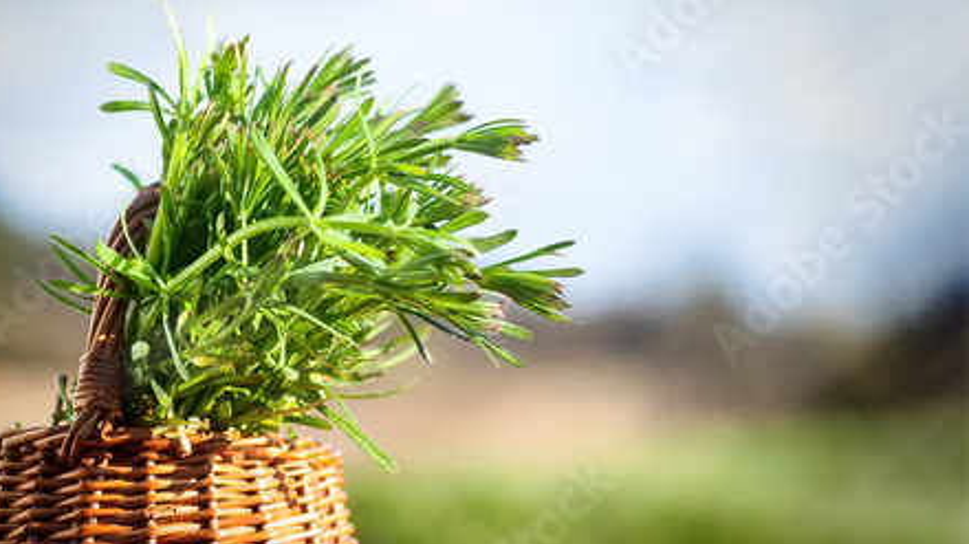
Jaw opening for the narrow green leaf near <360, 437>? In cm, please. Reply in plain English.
0.5 cm

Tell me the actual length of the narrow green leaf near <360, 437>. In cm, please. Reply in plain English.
I'd guess 3.9 cm.

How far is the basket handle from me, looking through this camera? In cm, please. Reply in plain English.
Looks like 51.3 cm.

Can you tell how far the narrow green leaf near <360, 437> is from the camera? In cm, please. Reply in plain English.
Close to 53.8 cm.

